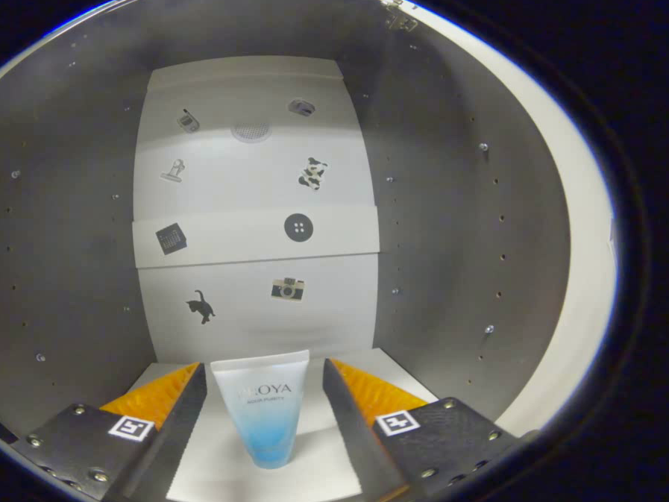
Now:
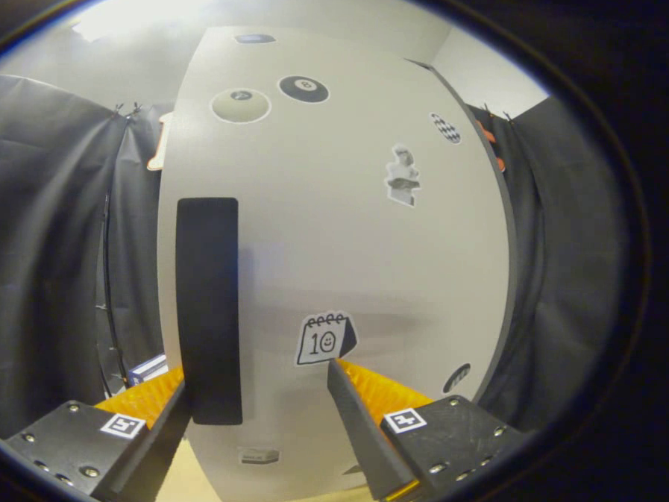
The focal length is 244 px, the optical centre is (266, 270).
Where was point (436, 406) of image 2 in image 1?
on the gripper
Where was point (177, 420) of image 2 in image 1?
on the gripper
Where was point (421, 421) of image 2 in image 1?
on the gripper
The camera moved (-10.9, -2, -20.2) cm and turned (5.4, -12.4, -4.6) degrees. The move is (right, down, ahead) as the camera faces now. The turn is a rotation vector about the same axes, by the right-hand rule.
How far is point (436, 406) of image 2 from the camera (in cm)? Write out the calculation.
Same point in image 1: it moves with the camera, so can't triangulate
Estimated depth ≈ 6.6 cm
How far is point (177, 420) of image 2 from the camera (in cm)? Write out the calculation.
Same point in image 1: it moves with the camera, so can't triangulate
Estimated depth ≈ 8.9 cm
